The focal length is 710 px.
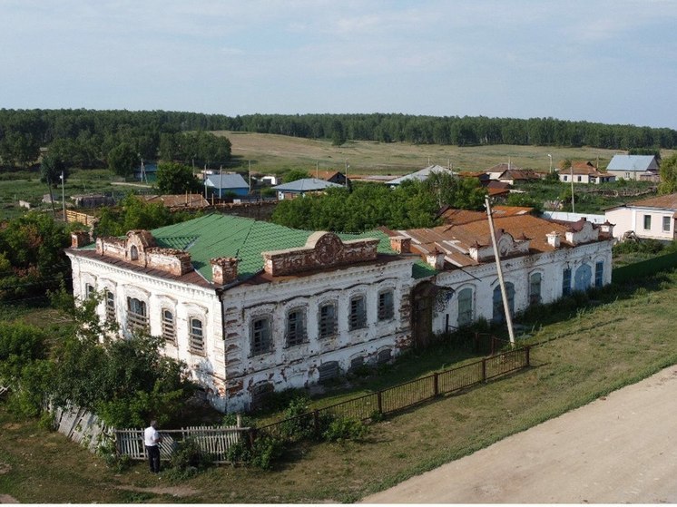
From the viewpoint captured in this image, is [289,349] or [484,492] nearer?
[484,492]

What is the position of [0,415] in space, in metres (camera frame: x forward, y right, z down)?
(18.42, -8.83, 4.24)

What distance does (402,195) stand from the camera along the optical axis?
4356 cm

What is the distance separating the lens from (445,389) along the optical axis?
19.4 metres

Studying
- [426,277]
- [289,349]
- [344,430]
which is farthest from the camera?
[426,277]

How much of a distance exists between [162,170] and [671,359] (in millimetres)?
55763

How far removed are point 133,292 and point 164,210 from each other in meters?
15.2

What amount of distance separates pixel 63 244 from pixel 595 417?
23.8 m

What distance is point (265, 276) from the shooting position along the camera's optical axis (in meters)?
18.4

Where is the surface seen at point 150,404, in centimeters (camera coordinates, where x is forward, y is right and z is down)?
(1573, -420, 336)

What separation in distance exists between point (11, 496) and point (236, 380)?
5874 millimetres

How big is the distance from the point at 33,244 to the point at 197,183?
42346mm

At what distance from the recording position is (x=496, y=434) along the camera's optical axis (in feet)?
53.3

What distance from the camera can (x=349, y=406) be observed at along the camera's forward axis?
18.2m

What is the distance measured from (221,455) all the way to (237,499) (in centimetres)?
170

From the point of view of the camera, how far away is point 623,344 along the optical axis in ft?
77.0

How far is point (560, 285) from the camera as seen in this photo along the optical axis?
93.6 feet

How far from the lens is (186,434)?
15211 mm

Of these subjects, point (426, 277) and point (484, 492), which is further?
point (426, 277)

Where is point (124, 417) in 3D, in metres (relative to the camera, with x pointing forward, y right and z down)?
(15.50, -4.70, 3.61)

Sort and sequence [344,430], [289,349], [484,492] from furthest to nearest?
[289,349], [344,430], [484,492]

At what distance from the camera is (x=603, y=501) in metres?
13.1

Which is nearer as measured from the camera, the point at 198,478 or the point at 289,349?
the point at 198,478
